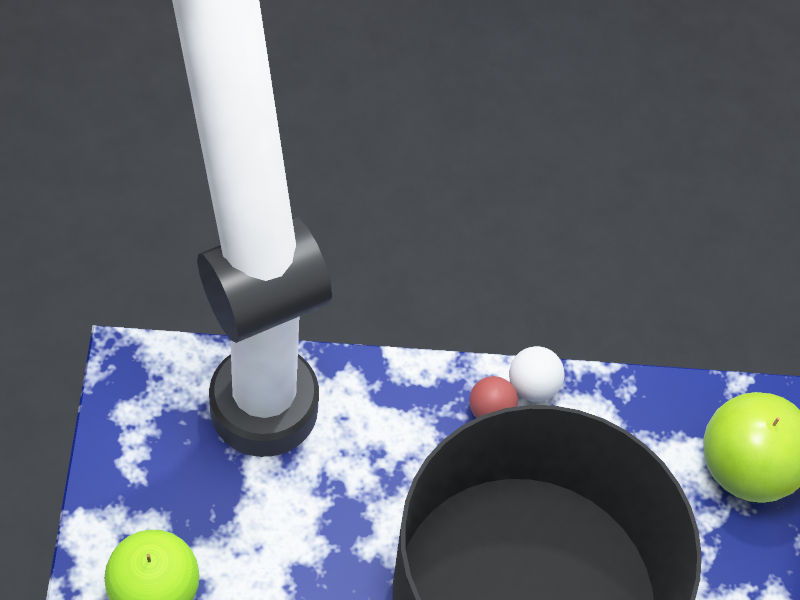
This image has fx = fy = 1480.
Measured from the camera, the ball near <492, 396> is 111.4 centimeters away.
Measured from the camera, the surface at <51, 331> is 196.5 centimeters away.
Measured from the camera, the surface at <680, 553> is 101.2 centimeters away.
